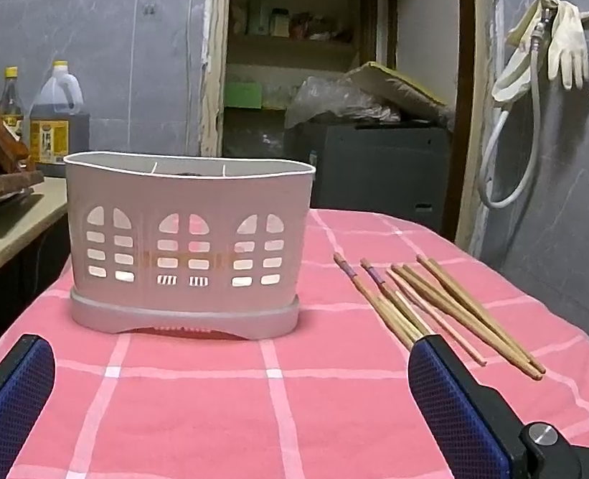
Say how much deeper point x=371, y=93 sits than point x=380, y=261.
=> 97.6 cm.
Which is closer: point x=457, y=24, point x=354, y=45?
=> Point x=457, y=24.
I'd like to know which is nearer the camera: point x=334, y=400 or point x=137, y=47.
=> Point x=334, y=400.
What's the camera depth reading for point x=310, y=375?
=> 29.4 cm.
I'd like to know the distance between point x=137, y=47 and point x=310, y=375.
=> 86.1 cm.
